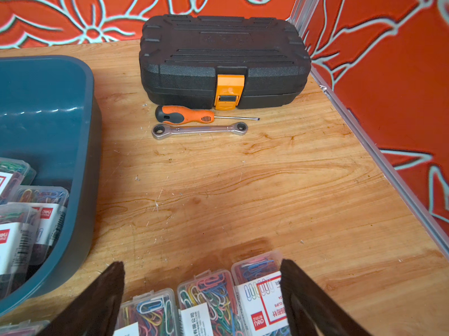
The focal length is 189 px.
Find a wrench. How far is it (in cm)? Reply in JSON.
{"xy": [199, 129], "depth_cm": 27.5}
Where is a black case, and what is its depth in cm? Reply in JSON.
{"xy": [224, 58], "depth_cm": 25.4}
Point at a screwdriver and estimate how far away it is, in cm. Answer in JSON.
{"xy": [187, 113], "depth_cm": 26.7}
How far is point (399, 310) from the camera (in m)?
0.185
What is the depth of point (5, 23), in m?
0.340
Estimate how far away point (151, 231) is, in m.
0.207
